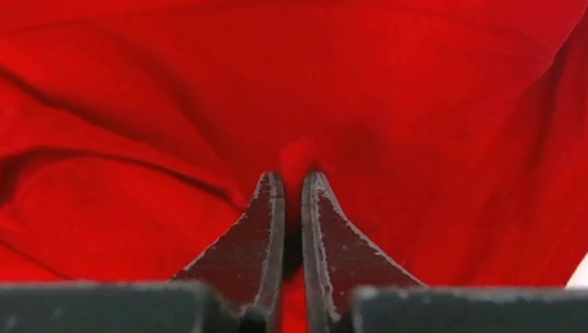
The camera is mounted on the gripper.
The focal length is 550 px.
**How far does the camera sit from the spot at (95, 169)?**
0.21 m

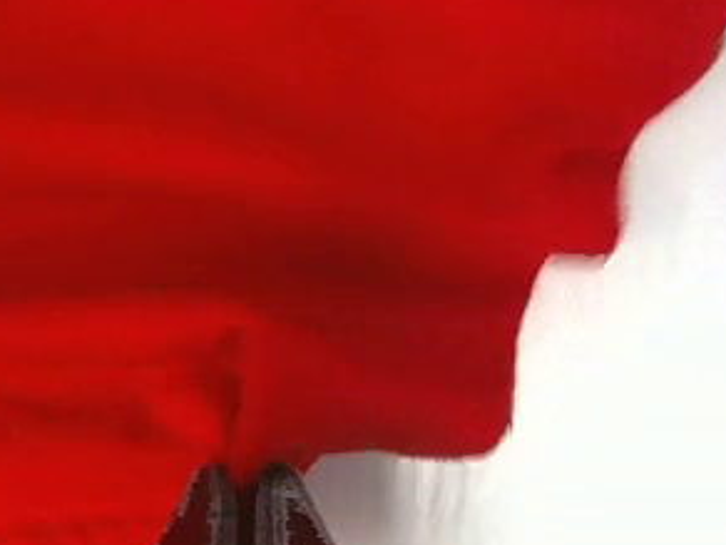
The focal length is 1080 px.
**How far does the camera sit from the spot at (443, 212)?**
0.16 m

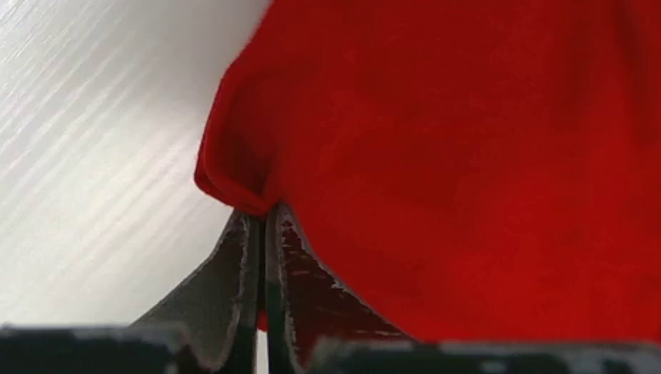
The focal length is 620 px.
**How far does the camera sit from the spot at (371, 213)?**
0.20 m

